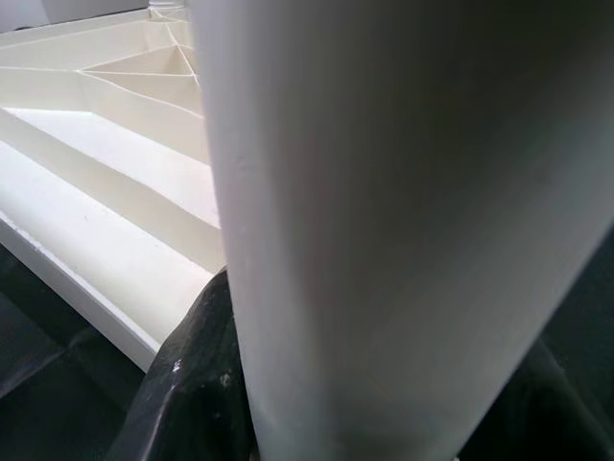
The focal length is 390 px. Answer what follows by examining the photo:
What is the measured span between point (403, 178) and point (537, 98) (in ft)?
0.05

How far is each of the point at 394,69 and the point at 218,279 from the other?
0.05 m

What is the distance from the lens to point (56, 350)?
0.501 ft

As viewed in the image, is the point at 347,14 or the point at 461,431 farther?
the point at 461,431

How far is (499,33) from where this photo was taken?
0.04m

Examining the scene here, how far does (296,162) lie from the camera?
0.05m

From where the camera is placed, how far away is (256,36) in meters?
0.04

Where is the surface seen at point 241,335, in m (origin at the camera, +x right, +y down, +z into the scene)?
(-0.010, 0.016, 0.058)

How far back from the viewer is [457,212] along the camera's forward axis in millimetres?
46

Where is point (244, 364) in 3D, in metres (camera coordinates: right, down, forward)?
(-0.010, 0.021, 0.059)

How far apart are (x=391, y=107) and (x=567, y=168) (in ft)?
0.08

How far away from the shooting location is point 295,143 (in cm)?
4.5

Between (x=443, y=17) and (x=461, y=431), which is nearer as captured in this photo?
(x=443, y=17)

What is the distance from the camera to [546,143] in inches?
1.73

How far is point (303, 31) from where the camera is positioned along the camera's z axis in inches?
1.60

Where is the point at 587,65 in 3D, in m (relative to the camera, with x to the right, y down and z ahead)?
(0.030, -0.017, 0.041)

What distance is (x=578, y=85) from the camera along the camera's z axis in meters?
0.04

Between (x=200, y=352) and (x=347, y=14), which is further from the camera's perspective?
(x=200, y=352)

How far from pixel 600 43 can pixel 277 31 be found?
0.03m
